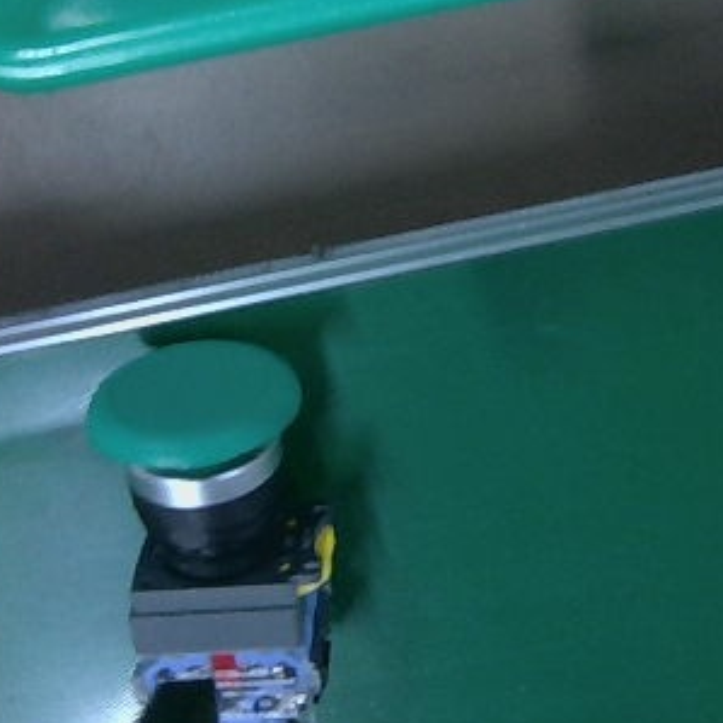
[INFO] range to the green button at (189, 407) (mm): 211
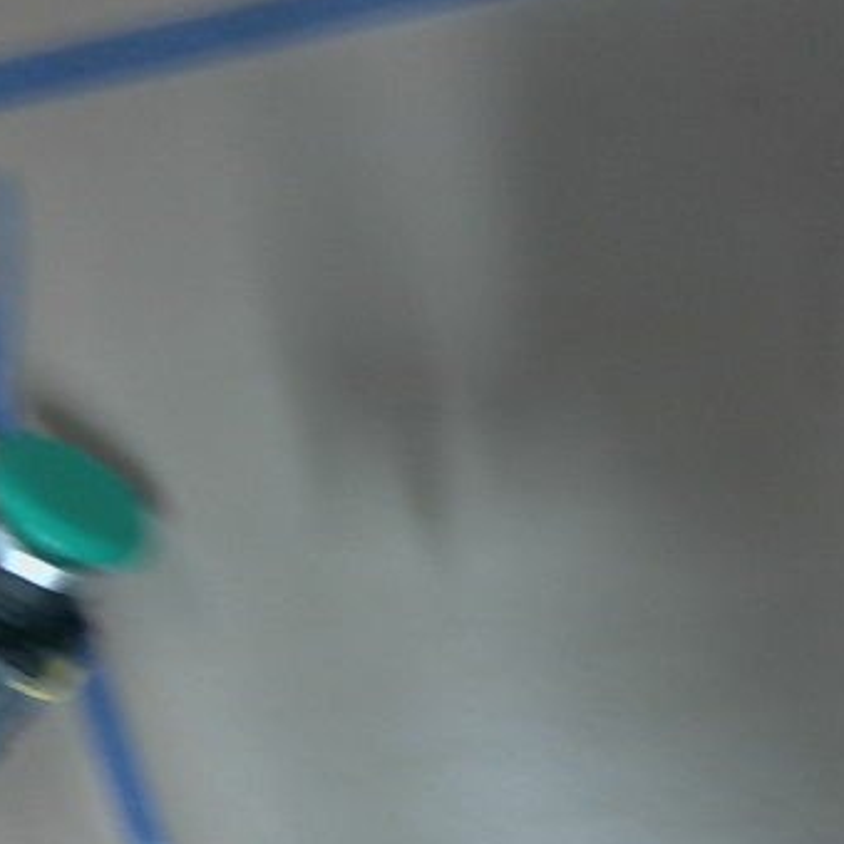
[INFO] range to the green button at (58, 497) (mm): 269
